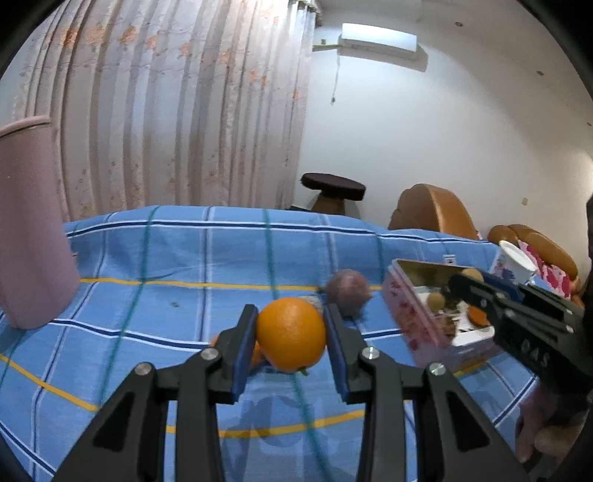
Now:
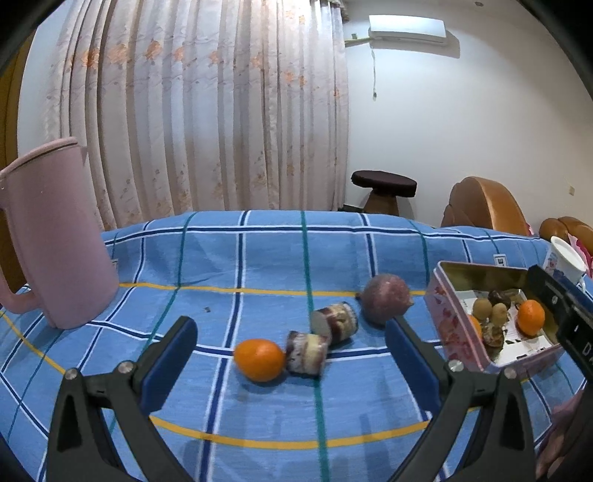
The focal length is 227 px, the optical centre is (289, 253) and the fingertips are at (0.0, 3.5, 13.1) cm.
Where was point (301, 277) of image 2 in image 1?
[265, 272]
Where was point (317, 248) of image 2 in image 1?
[281, 245]
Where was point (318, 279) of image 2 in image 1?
[282, 274]
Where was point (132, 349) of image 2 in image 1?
[103, 348]
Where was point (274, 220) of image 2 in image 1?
[239, 216]
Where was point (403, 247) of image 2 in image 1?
[360, 246]
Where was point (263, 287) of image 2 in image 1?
[229, 281]
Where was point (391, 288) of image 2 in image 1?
[353, 282]
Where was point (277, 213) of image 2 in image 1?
[241, 210]
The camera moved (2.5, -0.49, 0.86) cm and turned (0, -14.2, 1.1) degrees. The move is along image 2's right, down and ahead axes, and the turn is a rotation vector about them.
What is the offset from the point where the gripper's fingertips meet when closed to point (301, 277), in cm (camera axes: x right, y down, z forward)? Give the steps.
Same point in image 1: (265, 272)
Lens distortion: small
Corrected for the turn = (265, 272) rotated by (0, 14.2, -1.1) degrees = (322, 272)
Parallax in x = 322 − 301 = 21 px
Pixels from centre = 322 − 289 = 33 px
Depth = (focal length × move right − pixels from centre × move ahead) / parallax = (227 × 2.5 − 33 × 0.86) / 21 = (567.5 − 28.38) / 21 = 539.12 / 21 = 25.7 cm
Right of the camera = (x − centre x) × depth / focal length = (301 − 289) × 25.7 / 227 = 1.4 cm
Down from the camera = (y − centre y) × depth / focal length = (277 − 253) × 25.7 / 227 = 2.7 cm
Offset = (right, down, depth) − fingertips = (1.4, 2.7, 25.7) − (0.0, 3.5, 13.1) = (1.4, -0.8, 12.6) cm
Would closing now pinch that exact spot? no
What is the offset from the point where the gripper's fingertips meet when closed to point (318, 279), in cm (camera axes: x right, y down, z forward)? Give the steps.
Same point in image 1: (282, 274)
Lens distortion: small
Corrected for the turn = (282, 274) rotated by (0, 14.2, -1.1) degrees = (339, 274)
Parallax in x = 339 − 318 = 21 px
Pixels from centre = 339 − 289 = 50 px
Depth = (focal length × move right − pixels from centre × move ahead) / parallax = (227 × 2.5 − 50 × 0.86) / 21 = (567.5 − 43) / 21 = 524.5 / 21 = 25.0 cm
Right of the camera = (x − centre x) × depth / focal length = (318 − 289) × 25.0 / 227 = 3.2 cm
Down from the camera = (y − centre y) × depth / focal length = (279 − 253) × 25.0 / 227 = 2.9 cm
Offset = (right, down, depth) − fingertips = (3.2, 2.9, 25.0) − (0.0, 3.5, 13.1) = (3.2, -0.6, 11.9) cm
Would closing now pinch that exact spot? no
